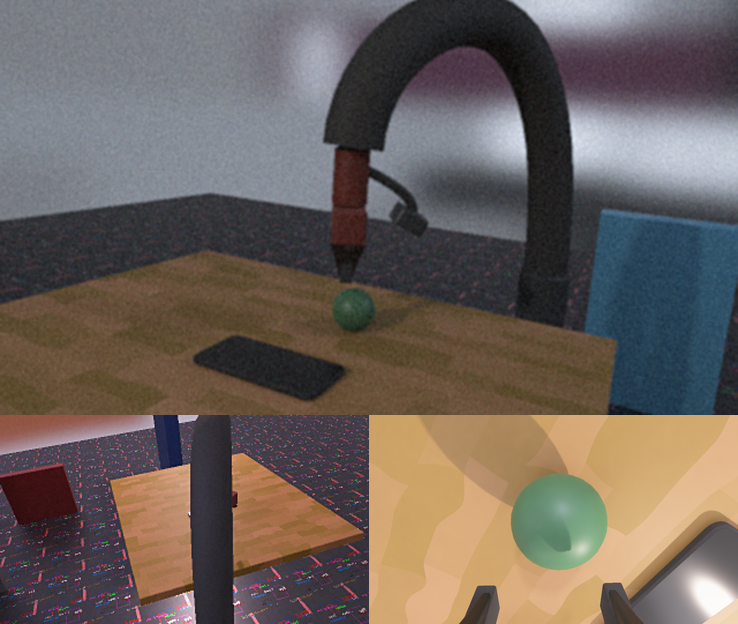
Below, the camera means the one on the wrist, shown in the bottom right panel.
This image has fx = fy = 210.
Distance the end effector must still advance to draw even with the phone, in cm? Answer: It's 6.2 cm.
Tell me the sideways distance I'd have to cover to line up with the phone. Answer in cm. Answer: Roughly 12.1 cm to the right.
